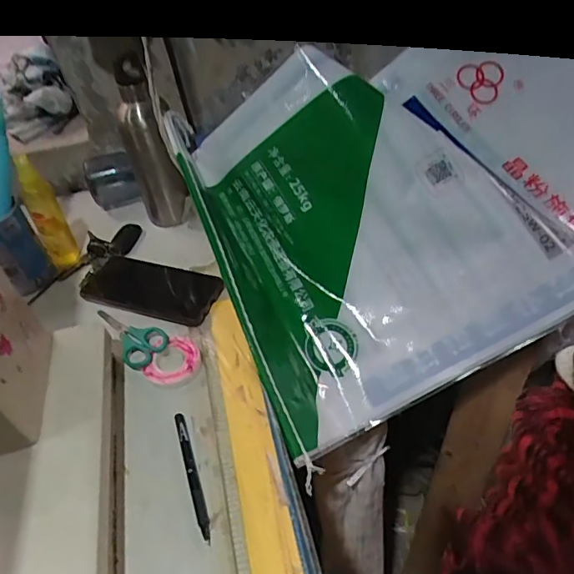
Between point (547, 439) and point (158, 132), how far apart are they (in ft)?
1.76

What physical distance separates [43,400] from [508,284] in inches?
19.65

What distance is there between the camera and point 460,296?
1.944 feet

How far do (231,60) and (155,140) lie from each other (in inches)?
7.51

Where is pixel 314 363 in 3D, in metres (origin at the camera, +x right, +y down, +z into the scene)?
(0.033, 0.093, 0.612)

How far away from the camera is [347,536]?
71.7 cm

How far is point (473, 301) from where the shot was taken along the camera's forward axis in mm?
588

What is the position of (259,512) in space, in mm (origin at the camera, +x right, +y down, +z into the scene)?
(-24, 192, 428)

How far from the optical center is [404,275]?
2.017ft

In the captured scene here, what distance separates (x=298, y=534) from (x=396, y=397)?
0.23 meters

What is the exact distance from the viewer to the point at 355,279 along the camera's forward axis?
628mm

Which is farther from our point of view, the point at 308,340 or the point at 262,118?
the point at 262,118

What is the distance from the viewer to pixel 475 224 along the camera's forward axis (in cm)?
57.4

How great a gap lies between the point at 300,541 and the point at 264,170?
16.96 inches

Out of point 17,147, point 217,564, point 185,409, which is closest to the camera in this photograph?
point 217,564

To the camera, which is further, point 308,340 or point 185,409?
point 308,340

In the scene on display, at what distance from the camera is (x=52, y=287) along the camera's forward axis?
0.66 m

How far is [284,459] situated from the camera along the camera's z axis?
467 mm

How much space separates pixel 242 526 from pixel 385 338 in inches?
11.11

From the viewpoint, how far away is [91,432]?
43.5cm

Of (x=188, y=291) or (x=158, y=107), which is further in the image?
(x=188, y=291)

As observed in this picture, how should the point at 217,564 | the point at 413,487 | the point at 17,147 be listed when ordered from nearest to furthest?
the point at 217,564 < the point at 17,147 < the point at 413,487

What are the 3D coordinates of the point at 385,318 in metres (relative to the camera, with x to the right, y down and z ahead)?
(0.120, 0.038, 0.614)
